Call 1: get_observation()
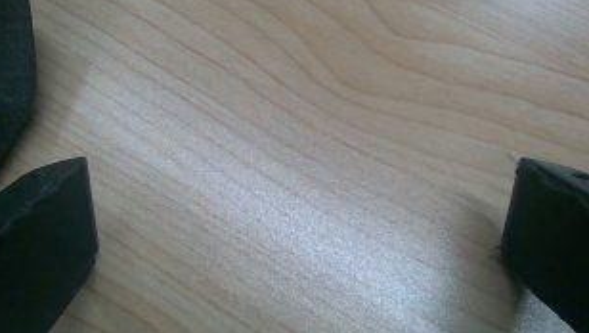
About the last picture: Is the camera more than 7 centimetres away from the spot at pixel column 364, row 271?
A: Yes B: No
A: Yes
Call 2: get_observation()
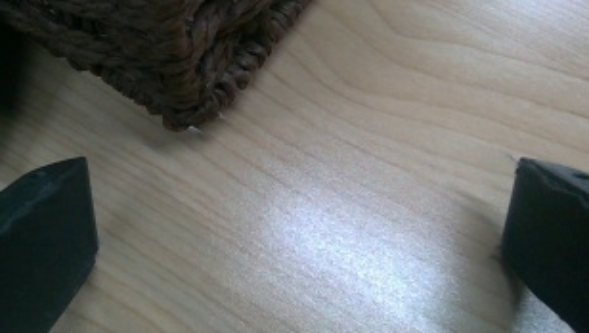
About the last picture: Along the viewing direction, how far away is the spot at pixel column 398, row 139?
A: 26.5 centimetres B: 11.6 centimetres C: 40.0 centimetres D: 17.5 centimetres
B: 11.6 centimetres
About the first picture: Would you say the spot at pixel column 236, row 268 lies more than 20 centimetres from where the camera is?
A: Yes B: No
B: No
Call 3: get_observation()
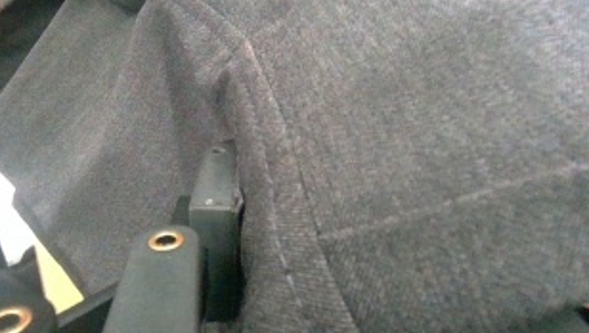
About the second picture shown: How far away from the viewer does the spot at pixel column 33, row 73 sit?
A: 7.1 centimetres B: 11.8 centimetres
B: 11.8 centimetres
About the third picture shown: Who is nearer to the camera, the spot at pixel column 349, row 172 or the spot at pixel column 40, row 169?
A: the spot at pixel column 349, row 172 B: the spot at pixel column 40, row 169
A: the spot at pixel column 349, row 172
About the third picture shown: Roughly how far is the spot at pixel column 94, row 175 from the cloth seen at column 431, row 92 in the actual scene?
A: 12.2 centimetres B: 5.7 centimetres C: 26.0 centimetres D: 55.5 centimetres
A: 12.2 centimetres
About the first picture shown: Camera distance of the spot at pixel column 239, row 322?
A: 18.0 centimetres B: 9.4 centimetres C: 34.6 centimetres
B: 9.4 centimetres
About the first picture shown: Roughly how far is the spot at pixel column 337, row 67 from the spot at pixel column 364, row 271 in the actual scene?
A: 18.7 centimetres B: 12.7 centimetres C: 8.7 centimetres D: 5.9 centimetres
D: 5.9 centimetres
